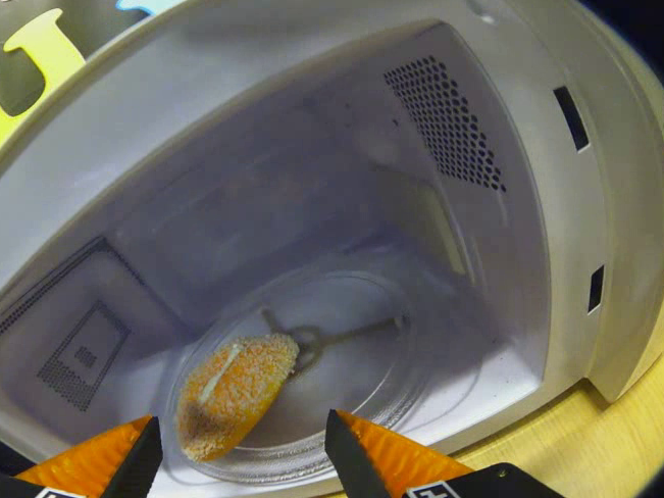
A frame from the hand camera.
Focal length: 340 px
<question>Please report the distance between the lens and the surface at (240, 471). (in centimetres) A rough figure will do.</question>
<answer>Approximately 15 centimetres.</answer>
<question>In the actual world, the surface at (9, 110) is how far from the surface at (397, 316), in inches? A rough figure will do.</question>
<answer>Somewhere around 23 inches.</answer>
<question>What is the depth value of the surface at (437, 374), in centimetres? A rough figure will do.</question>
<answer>It's roughly 18 centimetres from the lens.</answer>
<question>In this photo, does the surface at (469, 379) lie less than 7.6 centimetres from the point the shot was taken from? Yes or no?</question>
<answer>No.</answer>
